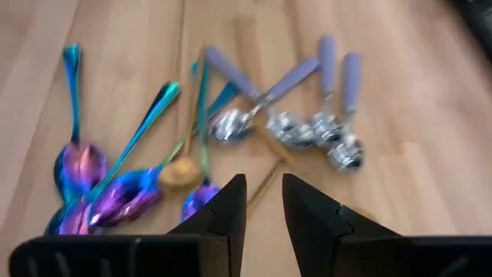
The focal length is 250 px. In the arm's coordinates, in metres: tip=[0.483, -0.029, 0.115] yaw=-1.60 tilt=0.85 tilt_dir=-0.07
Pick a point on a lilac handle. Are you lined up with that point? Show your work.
Lilac handle: at (352, 60)
Going straight down, the gripper lands at: (249, 227)
Error right in the image ≈ 0.122 m
Error up in the image ≈ 0.189 m
Image right, in the arm's axes = (cos(yaw), sin(yaw)) = (cos(-1.60), sin(-1.60)) = (-0.029, -1.000)
Image up, in the arm's axes = (-sin(yaw), cos(yaw)) = (1.000, -0.029)
Move = error right × image right + error up × image up = 0.122 × (-0.029, -1.000) + 0.189 × (1.000, -0.029) = (0.185, -0.127) m
Target = tip + move = (0.483, -0.029) + (0.185, -0.127) = (0.668, -0.156) m
Distance to move = √(0.185² + (-0.127)²) = 0.224 m
Lined up (within 0.02 m)? 0.224 ≥ 0.02, so no
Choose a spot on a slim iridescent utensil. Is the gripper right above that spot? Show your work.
Slim iridescent utensil: at (81, 164)
Going straight down, the gripper lands at: (249, 227)
Error right in the image ≈ -0.143 m
Error up in the image ≈ 0.045 m
Image right, in the arm's axes = (cos(yaw), sin(yaw)) = (cos(-1.60), sin(-1.60)) = (-0.029, -1.000)
Image up, in the arm's axes = (-sin(yaw), cos(yaw)) = (1.000, -0.029)
Move = error right × image right + error up × image up = -0.143 × (-0.029, -1.000) + 0.045 × (1.000, -0.029) = (0.049, 0.142) m
Target = tip + move = (0.483, -0.029) + (0.049, 0.142) = (0.532, 0.113) m
Distance to move = √(0.049² + 0.142²) = 0.150 m
Lined up (within 0.02 m)? 0.150 ≥ 0.02, so no
